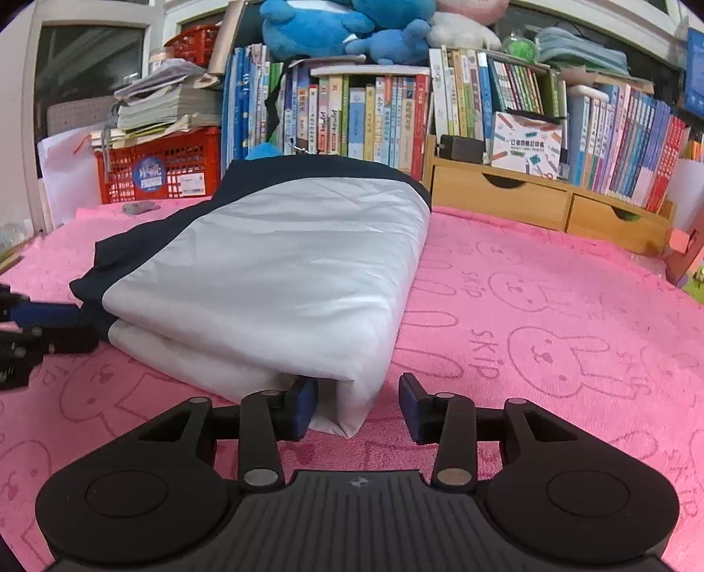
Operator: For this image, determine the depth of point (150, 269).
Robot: The picture puts point (150, 269) at a depth of 0.184 meters.
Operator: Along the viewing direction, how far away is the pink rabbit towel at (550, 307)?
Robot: Measured from the camera, the pink rabbit towel at (550, 307) is 0.263 meters away.
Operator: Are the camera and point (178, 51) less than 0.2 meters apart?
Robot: No
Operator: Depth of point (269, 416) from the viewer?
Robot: The range from the camera to point (269, 416) is 0.082 meters.
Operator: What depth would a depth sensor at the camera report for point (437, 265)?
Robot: The range from the camera to point (437, 265) is 0.325 meters.
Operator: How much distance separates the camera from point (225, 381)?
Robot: The camera is separated from point (225, 381) by 0.149 meters.
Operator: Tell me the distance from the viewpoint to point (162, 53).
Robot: Point (162, 53) sits 0.404 meters from the camera.
